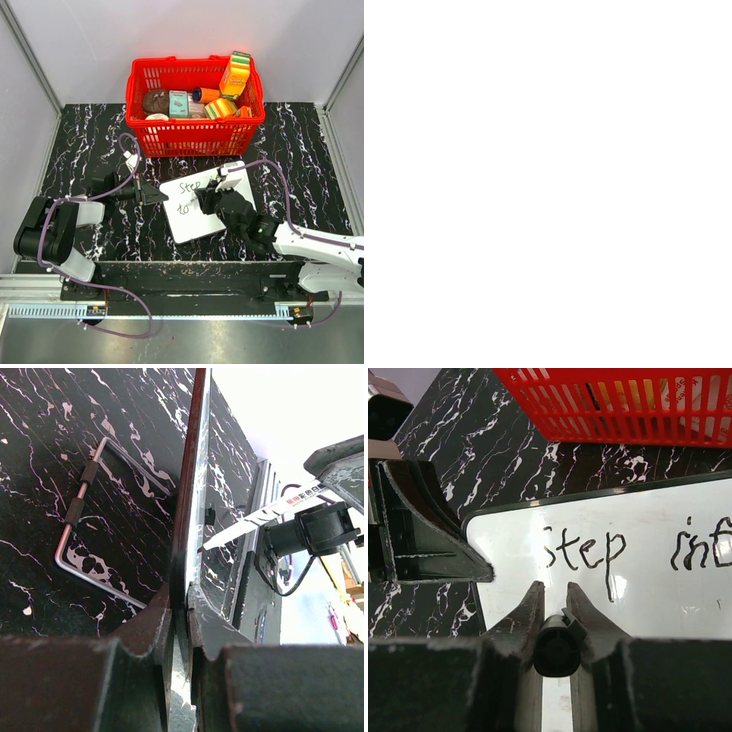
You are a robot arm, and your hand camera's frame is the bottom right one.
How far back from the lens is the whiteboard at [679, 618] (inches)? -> 7.9
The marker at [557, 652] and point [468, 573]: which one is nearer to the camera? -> marker at [557, 652]
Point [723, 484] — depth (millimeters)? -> 177
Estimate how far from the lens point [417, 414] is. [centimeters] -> 64.2
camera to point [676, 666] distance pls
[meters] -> 0.032
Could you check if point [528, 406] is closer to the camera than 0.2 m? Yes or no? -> no
